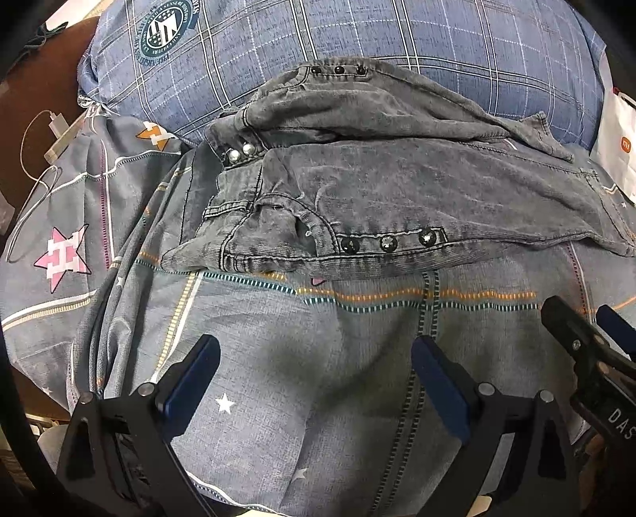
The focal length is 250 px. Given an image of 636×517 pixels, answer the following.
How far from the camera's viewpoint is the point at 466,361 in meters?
0.146

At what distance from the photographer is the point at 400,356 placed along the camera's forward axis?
157 mm

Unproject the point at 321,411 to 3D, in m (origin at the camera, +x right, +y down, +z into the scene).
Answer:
(0.004, 0.104, 0.152)

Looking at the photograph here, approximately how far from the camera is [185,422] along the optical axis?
0.213ft

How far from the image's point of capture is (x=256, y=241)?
0.190 meters

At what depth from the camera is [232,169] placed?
0.284m

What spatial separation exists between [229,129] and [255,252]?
185mm

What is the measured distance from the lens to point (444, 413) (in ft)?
0.227

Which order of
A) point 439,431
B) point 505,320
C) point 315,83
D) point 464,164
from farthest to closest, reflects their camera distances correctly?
point 315,83
point 464,164
point 505,320
point 439,431

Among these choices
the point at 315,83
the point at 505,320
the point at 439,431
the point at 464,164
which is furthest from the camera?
the point at 315,83

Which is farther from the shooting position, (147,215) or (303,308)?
(147,215)

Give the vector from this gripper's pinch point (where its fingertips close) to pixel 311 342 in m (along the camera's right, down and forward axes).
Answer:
(-0.003, 0.022, 0.045)

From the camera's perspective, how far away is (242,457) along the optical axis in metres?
0.142

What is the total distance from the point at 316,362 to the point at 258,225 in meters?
0.125

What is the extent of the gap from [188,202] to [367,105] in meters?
0.257

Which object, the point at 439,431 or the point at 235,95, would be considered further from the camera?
the point at 235,95

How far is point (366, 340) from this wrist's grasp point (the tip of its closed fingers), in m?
0.053

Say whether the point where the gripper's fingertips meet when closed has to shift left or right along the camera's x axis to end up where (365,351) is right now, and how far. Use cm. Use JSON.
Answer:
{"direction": "right", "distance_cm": 3.6}

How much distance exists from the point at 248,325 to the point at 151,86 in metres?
0.489

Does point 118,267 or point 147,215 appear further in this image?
point 147,215

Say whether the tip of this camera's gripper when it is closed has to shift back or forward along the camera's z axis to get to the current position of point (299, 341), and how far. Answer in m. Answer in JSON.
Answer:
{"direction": "forward", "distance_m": 0.047}

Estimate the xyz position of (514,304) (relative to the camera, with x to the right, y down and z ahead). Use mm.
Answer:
(170, 33, 155)

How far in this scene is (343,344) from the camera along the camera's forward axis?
0.168 metres

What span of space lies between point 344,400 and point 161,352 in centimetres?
17.7

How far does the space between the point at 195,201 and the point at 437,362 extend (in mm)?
308

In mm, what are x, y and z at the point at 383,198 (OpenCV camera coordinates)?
(62, -61, 209)

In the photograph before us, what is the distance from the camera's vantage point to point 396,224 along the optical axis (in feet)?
0.625
